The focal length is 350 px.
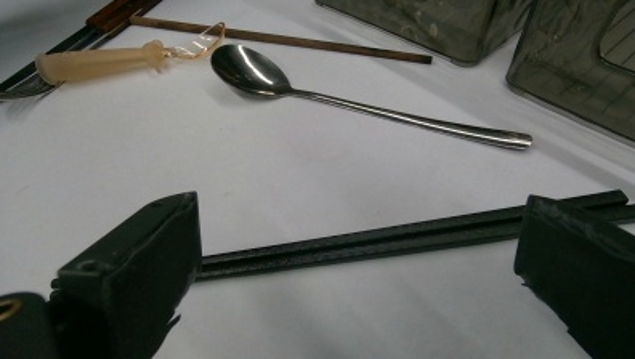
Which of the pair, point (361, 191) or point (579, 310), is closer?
point (579, 310)

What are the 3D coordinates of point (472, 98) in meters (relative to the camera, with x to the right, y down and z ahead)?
(0.085, -0.044, 0.190)

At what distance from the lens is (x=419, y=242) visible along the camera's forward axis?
0.452 ft

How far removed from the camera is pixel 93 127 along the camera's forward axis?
0.692ft

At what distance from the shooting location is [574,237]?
7.2 centimetres

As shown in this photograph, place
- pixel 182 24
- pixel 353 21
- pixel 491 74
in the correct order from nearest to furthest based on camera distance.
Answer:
1. pixel 491 74
2. pixel 353 21
3. pixel 182 24

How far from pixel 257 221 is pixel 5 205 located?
136 mm

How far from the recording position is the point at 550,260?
0.079m

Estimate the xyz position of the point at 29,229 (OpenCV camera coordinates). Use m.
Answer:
(-0.139, 0.024, 0.168)

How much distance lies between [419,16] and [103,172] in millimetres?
202

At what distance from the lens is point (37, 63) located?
230 mm

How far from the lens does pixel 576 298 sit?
2.89 inches

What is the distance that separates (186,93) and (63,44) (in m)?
0.133

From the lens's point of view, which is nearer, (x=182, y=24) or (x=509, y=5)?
(x=509, y=5)

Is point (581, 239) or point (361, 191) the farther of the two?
point (361, 191)

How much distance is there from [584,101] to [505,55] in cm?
6.0

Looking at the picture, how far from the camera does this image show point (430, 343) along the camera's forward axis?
0.117 metres

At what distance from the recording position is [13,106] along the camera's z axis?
0.772ft

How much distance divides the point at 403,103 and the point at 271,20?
13.9 cm

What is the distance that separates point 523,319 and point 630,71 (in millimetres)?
115

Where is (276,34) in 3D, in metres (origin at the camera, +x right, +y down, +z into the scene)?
(-0.030, -0.105, 0.253)

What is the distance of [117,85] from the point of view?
23.7cm

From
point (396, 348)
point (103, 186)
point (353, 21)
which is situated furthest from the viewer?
point (353, 21)
